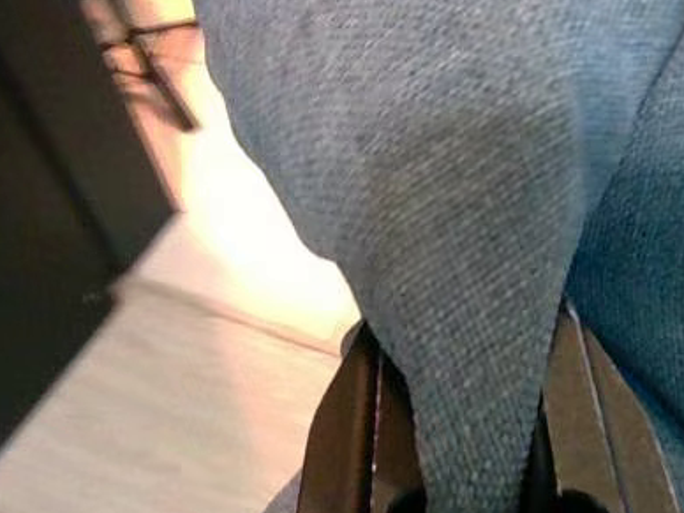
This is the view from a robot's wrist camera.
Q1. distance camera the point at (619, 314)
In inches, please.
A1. 3.7

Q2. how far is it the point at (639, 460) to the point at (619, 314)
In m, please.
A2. 0.032

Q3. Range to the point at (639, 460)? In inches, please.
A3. 2.6

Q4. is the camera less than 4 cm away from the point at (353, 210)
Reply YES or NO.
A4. NO.

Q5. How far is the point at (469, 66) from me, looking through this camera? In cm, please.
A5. 7.5

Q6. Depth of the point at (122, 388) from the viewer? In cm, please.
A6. 92.2

